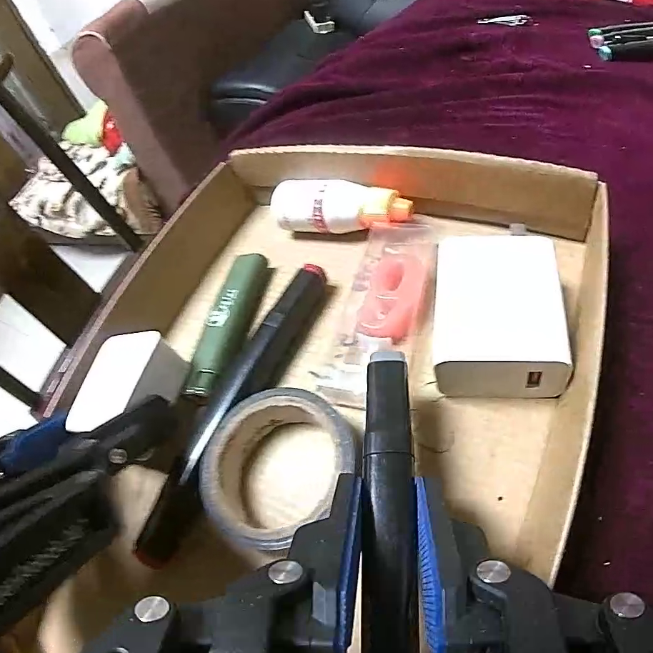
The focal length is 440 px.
[request] Locate a white power bank with one point. (Use "absent" if it's out of view.)
[reply] column 502, row 327
[request] Give the pixel coordinates of a red-tipped black marker. (Use "absent" if it's out of view.)
[reply] column 258, row 368
[request] Point to an orange cap, then give the depth in inches. (Use "absent" if it's out of view.)
[reply] column 392, row 210, 8 inches
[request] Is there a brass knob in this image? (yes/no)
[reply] No
[request] Locate the green tube and estimate the distance from the camera (inches). (Use "absent" if it's out of view.)
[reply] column 229, row 323, 7 inches
